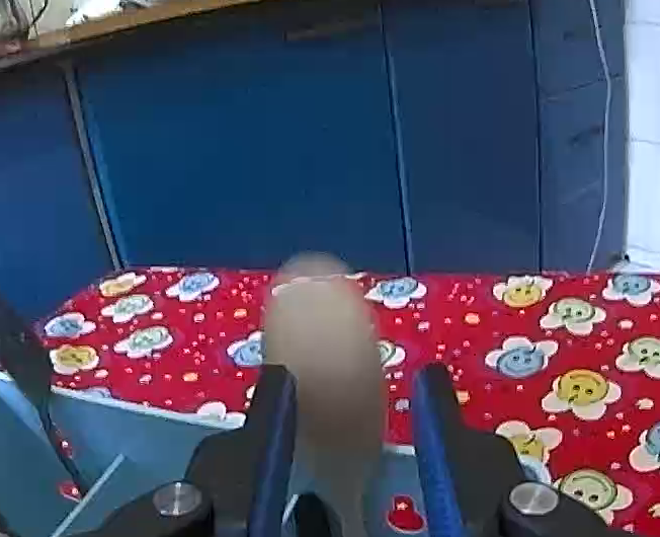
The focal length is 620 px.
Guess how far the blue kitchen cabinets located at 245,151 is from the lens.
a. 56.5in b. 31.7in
b. 31.7in

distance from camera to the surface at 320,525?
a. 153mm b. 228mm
a. 153mm

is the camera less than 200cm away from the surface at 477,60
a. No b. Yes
b. Yes

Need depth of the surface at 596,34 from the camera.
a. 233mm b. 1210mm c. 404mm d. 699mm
b. 1210mm

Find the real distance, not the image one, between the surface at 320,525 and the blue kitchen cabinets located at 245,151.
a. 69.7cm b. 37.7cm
a. 69.7cm

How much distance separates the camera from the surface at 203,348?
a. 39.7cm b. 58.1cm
a. 39.7cm

